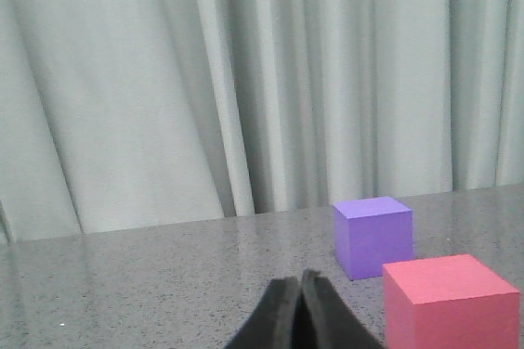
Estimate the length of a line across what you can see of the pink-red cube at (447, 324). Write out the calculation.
Real size: about 8.1 cm
Edge pixels: (386, 327), (519, 321)
Size in pixels = sqrt((519 - 386)^2 + (327 - 321)^2) = 133 px
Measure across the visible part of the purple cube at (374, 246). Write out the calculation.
Real size: about 7.8 cm
Edge pixels: (371, 198), (377, 275)
Size in pixels = sqrt((377 - 371)^2 + (275 - 198)^2) = 77 px
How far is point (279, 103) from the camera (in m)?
0.638
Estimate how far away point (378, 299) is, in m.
0.378
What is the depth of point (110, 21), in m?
0.592
